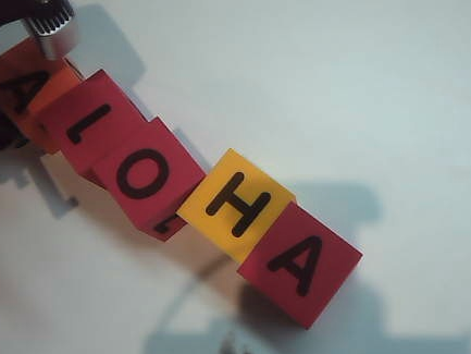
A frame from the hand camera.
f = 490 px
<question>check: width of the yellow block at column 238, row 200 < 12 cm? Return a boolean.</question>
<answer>true</answer>
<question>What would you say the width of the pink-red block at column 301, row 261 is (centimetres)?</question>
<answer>4.9 cm</answer>
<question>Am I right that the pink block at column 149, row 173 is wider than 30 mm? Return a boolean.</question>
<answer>true</answer>
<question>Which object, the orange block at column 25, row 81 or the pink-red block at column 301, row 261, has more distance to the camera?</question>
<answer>the orange block</answer>
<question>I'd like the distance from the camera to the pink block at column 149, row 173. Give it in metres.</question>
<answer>0.293 m</answer>
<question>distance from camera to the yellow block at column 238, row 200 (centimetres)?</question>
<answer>28.4 cm</answer>
